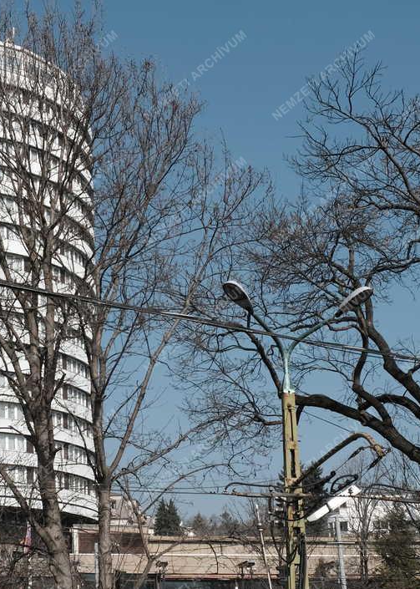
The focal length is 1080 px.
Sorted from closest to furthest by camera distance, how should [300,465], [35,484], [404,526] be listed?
[300,465]
[35,484]
[404,526]

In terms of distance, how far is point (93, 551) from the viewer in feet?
236

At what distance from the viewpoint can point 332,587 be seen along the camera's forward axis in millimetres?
56315

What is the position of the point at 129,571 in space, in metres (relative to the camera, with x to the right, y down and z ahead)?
(-4.73, 16.16, 62.39)

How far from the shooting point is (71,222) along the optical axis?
22.1 metres

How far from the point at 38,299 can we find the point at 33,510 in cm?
428

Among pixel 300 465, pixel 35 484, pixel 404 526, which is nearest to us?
pixel 300 465

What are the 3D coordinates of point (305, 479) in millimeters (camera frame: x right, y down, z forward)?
(1639, 3179, 18551)

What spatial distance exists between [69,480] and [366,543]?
17.3 m

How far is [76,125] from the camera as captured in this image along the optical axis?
21.0 metres

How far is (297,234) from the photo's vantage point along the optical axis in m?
24.5

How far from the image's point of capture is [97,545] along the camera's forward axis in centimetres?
2211

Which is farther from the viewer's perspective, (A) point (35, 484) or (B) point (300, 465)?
(A) point (35, 484)

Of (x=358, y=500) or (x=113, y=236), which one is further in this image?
(x=358, y=500)

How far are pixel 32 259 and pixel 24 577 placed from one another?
6.00 meters

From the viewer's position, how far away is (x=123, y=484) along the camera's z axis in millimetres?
20669

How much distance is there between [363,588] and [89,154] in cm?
4129

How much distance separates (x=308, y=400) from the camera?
2436 cm

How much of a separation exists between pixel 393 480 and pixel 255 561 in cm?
2345

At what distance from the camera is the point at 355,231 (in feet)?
81.2

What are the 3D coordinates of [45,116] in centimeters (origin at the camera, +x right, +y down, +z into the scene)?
(-318, -343, 2105)

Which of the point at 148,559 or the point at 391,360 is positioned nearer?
the point at 148,559

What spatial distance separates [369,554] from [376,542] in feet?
22.8
